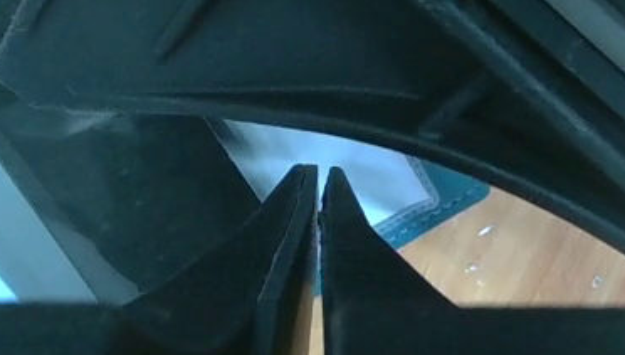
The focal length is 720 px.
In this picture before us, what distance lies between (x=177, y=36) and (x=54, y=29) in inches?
0.96

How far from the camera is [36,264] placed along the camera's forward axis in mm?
161

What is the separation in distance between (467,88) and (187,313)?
50 mm

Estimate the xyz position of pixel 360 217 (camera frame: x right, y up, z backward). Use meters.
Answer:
(0.008, -0.006, -0.115)

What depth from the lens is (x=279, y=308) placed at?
0.295ft

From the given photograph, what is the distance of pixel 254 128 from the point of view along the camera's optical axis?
163 mm

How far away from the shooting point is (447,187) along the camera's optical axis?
172 mm

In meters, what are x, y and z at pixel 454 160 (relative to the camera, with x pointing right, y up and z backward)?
(0.021, 0.003, -0.104)

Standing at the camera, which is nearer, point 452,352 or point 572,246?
point 452,352

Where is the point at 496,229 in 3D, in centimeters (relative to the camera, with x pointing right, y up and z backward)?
(4.9, -1.4, -19.4)

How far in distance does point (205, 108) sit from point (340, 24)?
2.9 centimetres

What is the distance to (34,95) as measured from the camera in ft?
0.440

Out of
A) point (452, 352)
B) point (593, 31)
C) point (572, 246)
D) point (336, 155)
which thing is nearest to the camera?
point (452, 352)

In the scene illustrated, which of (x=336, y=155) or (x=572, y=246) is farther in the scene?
(x=572, y=246)

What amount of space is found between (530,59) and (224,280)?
4.6cm

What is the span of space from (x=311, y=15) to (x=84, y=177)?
75mm

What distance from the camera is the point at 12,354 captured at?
34 mm

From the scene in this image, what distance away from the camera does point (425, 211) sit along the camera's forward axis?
17.4 cm

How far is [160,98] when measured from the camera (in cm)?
12.3

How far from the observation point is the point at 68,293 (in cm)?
16.4

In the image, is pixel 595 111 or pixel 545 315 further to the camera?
pixel 595 111

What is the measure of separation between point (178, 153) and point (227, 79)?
4.6 cm

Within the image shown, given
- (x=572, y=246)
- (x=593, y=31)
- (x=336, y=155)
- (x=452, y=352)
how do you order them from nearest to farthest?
(x=452, y=352)
(x=593, y=31)
(x=336, y=155)
(x=572, y=246)
